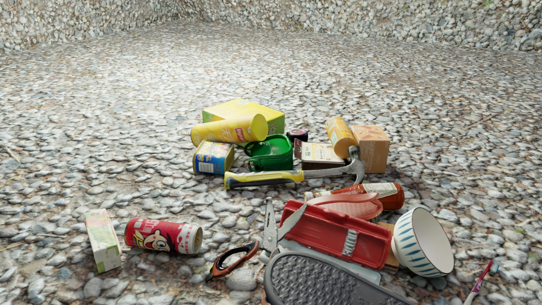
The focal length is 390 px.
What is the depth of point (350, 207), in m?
0.716
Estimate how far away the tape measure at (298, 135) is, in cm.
111.5
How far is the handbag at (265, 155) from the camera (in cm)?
98.6
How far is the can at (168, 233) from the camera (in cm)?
71.3
